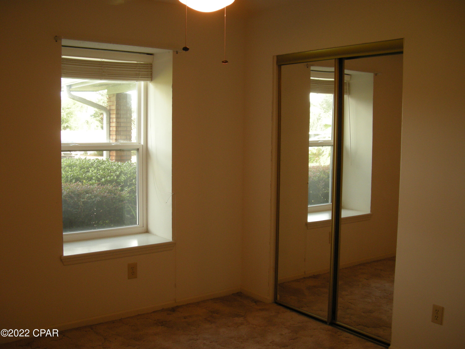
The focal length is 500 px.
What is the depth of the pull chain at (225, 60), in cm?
227.0
